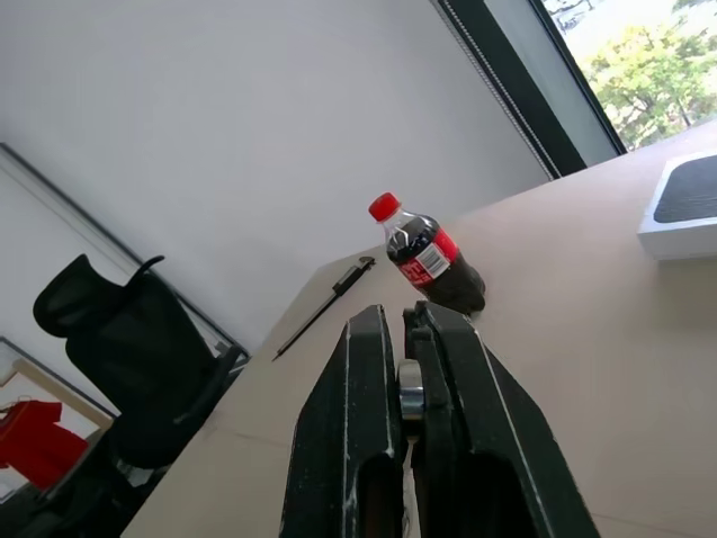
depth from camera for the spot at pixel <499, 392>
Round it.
3 in.
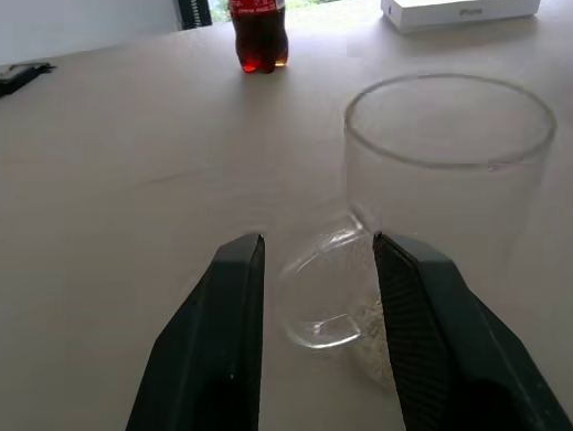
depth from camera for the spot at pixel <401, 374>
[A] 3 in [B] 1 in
A
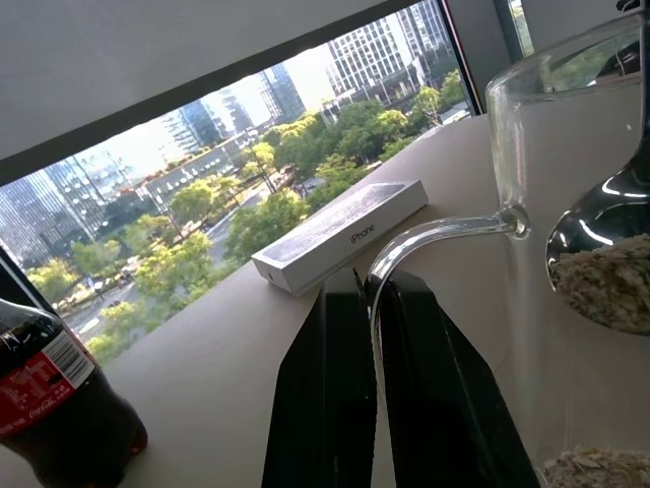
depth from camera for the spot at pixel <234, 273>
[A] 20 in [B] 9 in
A
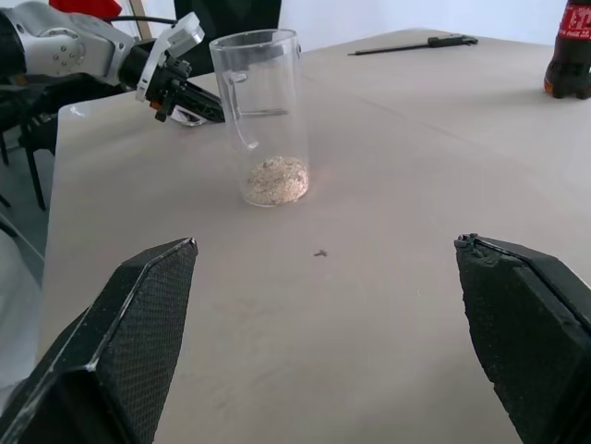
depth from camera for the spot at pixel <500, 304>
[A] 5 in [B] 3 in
B
